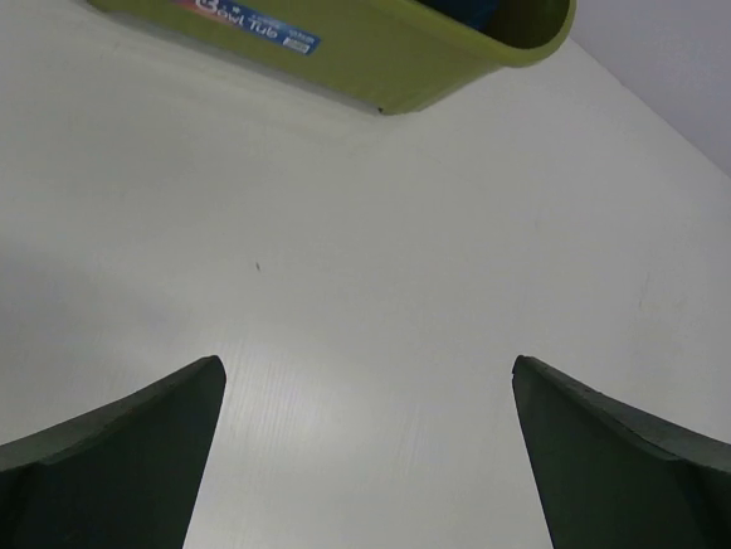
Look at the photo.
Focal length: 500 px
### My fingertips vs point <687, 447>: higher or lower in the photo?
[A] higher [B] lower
A

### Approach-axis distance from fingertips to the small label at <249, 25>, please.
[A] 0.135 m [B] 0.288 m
B

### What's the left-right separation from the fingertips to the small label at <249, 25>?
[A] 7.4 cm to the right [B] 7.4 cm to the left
B

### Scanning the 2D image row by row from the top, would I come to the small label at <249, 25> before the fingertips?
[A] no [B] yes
B

